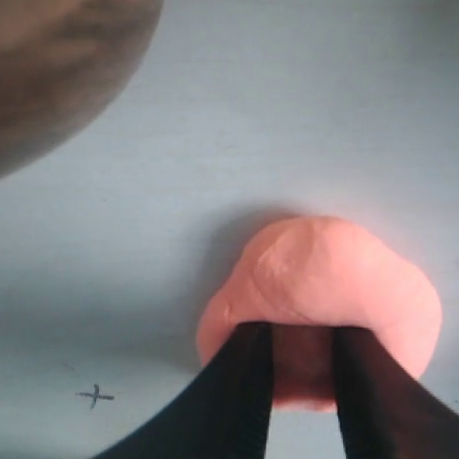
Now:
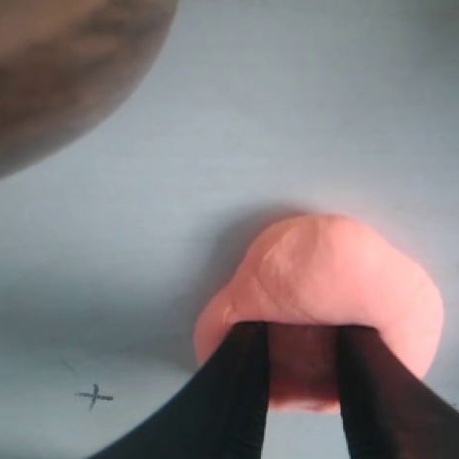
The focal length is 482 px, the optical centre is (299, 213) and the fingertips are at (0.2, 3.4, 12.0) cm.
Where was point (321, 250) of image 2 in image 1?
[316, 253]
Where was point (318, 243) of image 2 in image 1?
[313, 246]
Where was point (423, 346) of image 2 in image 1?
[420, 347]
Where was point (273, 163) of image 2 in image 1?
[265, 160]
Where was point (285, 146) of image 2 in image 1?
[278, 142]
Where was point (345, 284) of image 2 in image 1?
[342, 287]
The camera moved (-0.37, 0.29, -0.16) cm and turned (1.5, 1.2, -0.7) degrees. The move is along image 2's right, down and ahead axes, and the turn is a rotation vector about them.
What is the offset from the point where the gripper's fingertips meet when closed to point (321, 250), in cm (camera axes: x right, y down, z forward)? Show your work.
In image 1: (316, 253)
Lens distortion: small
With the camera's turn undone = (316, 253) rotated by (-1.5, -1.2, 0.7) degrees = (305, 266)
Shift in x = 305 - 321 = -16 px
Pixels from centre = 305 - 299 = 6 px
Depth = (focal length · move right - pixels from centre · move ahead) / shift = (482 · (-0.37) - 6 · (-0.16)) / (-16) = (-178.34 - (-0.96)) / (-16) = -177.38 / (-16) = 11.1 cm
Right of the camera = (x - centre x) · depth / focal length = (321 - 299) · 11.1 / 482 = 0.5 cm
Down from the camera = (y - centre y) · depth / focal length = (250 - 213) · 11.1 / 482 = 0.9 cm
Offset = (right, down, depth) - fingertips = (0.5, 0.9, 11.1) - (0.2, 3.4, 12.0) = (0.3, -2.5, -0.9) cm
Would the fingertips close on that exact spot? no
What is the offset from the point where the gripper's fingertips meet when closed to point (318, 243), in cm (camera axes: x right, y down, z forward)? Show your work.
In image 1: (313, 246)
Lens distortion: small
With the camera's turn undone = (313, 246) rotated by (-1.5, -1.2, 0.7) degrees = (302, 259)
Shift in x = 302 - 318 = -16 px
Pixels from centre = 302 - 299 = 3 px
Depth = (focal length · move right - pixels from centre · move ahead) / shift = (482 · (-0.37) - 3 · (-0.16)) / (-16) = (-178.34 - (-0.48)) / (-16) = -177.86 / (-16) = 11.1 cm
Right of the camera = (x - centre x) · depth / focal length = (318 - 299) · 11.1 / 482 = 0.4 cm
Down from the camera = (y - centre y) · depth / focal length = (243 - 213) · 11.1 / 482 = 0.7 cm
Offset = (right, down, depth) - fingertips = (0.4, 0.7, 11.1) - (0.2, 3.4, 12.0) = (0.2, -2.7, -0.9) cm
Would the fingertips close on that exact spot? no
